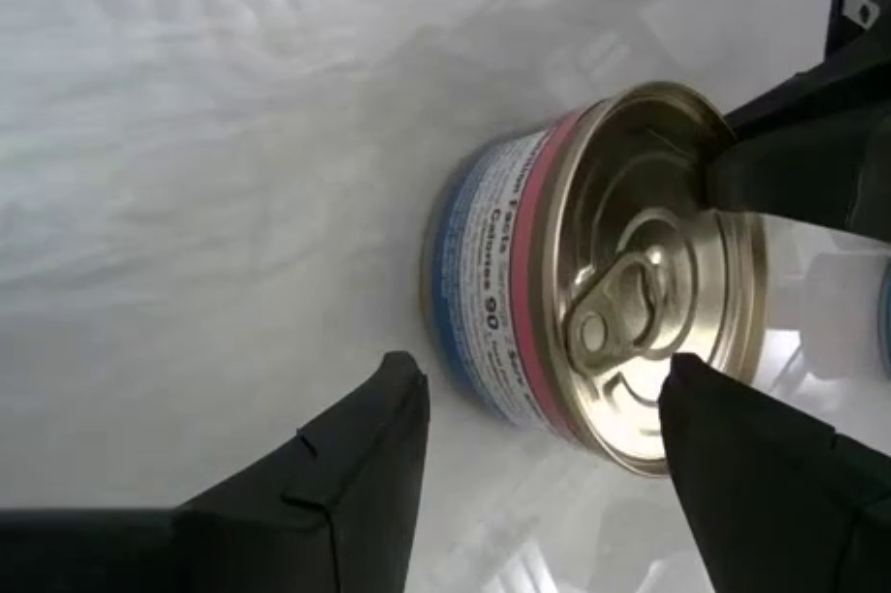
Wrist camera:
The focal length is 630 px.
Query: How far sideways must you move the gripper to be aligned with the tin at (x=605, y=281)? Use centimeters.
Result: 1.4 cm to the right
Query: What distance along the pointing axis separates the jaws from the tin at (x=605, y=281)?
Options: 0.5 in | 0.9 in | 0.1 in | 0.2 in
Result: 0.9 in
